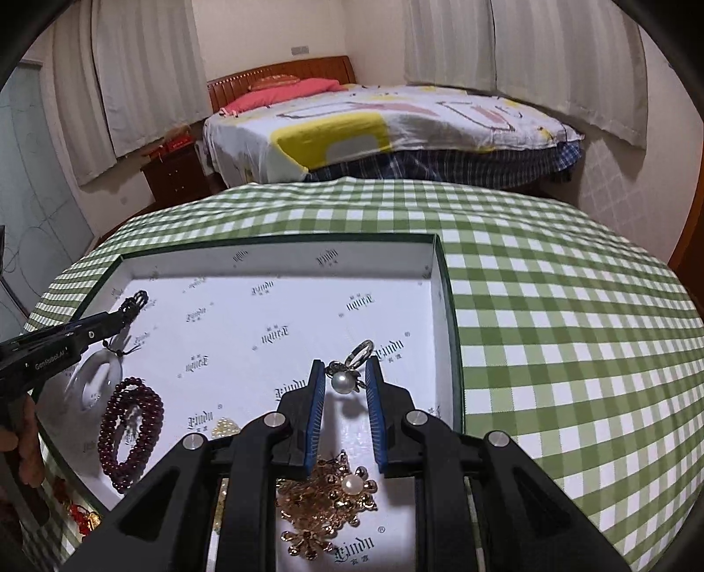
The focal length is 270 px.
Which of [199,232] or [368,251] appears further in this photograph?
[199,232]

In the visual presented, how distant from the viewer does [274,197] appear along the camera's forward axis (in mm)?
351

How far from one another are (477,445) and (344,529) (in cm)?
7.3

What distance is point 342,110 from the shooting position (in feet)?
1.581

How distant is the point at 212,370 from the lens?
0.154m

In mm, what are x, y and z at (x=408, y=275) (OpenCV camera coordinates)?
(46, -18, 187)

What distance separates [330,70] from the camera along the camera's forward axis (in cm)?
187.2

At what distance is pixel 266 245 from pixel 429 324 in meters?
0.128

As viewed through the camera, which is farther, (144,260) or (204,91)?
(204,91)

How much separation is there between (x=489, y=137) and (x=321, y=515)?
31.82 inches

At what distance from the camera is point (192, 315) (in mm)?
191

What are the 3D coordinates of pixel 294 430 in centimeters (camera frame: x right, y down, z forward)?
(-1.5, 3.8, 7.3)

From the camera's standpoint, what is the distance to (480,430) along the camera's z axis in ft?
0.367

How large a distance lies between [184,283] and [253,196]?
196 millimetres

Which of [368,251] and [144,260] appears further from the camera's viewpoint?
[144,260]

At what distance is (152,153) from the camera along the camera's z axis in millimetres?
1412

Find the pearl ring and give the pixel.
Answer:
(347,374)

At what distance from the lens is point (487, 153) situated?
1.849 feet
